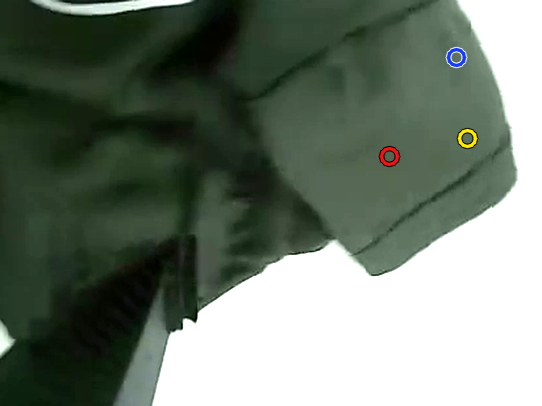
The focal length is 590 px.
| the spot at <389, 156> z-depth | 21.1 cm |
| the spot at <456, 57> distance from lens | 21.2 cm |
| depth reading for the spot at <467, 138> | 21.8 cm |
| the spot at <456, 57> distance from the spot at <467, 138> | 2.9 cm |
